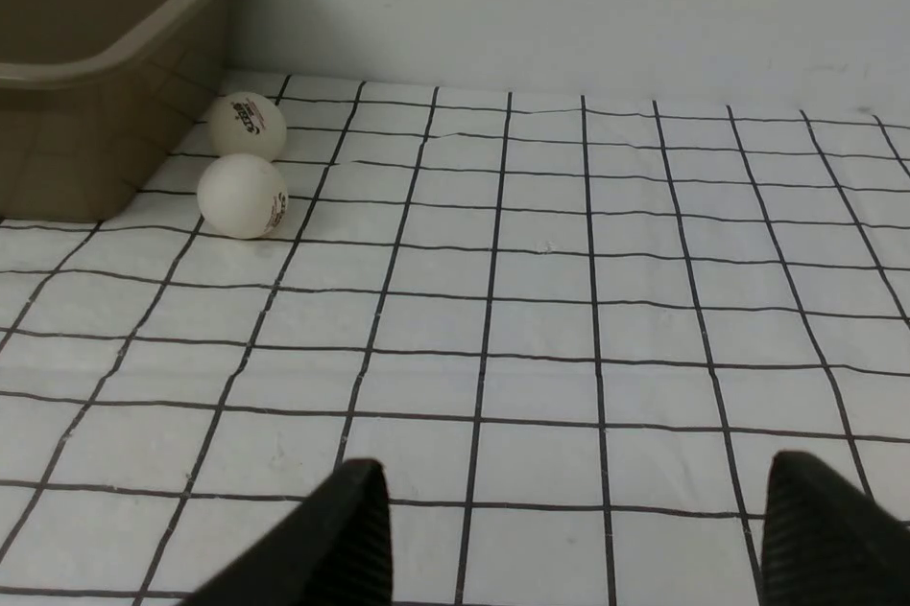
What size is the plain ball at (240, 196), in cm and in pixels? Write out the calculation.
Actual span ≈ 4.0 cm
Edges: (197, 196), (287, 196)
Span in pixels = 287 − 197 = 90 px
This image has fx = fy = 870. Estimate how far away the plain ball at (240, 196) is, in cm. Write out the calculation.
Depth = focal length × actual span / span in pixels = 870 × 4.0 / 90 = 38.7 cm
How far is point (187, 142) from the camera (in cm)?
50.0
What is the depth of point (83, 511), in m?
0.29
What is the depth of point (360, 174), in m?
0.48
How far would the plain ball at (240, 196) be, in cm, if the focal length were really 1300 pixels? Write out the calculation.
Depth = focal length × actual span / span in pixels = 1300 × 4.0 / 90 = 57.8 cm
